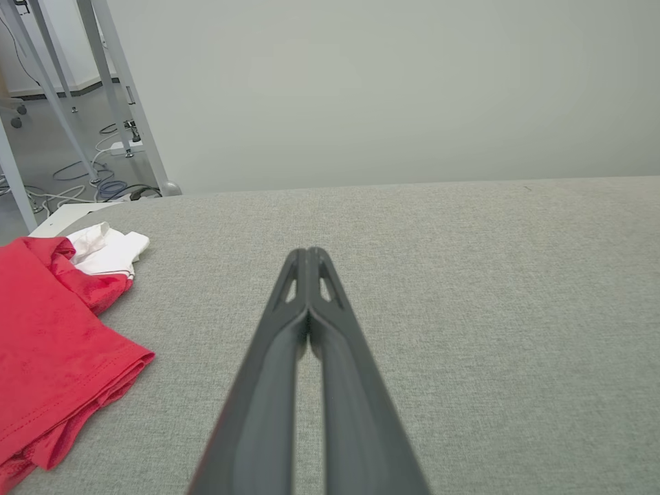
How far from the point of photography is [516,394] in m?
0.23

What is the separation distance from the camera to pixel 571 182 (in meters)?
0.47

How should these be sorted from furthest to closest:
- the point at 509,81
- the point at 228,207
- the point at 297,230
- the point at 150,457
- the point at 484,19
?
1. the point at 509,81
2. the point at 484,19
3. the point at 228,207
4. the point at 297,230
5. the point at 150,457

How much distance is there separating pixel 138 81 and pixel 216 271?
1.628 feet

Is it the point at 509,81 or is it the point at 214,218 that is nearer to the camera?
the point at 214,218

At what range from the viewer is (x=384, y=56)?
0.55 m

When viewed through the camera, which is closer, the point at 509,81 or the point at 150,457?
the point at 150,457

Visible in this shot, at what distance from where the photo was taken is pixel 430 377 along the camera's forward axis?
239 millimetres

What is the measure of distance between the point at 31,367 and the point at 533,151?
784mm

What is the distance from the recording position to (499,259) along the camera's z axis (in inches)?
12.84

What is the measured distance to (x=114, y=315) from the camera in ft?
0.93

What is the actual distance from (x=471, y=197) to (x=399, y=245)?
147 mm

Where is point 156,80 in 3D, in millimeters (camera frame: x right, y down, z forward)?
(-324, -314, 585)

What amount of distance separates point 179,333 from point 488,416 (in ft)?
0.75

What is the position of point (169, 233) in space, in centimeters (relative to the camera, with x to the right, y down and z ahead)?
(-18.9, -1.7, 37.8)

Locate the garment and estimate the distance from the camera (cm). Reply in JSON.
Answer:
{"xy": [7, 350], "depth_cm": 20.8}

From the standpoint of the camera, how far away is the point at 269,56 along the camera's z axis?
55.6cm

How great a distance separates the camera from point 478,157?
2.196ft
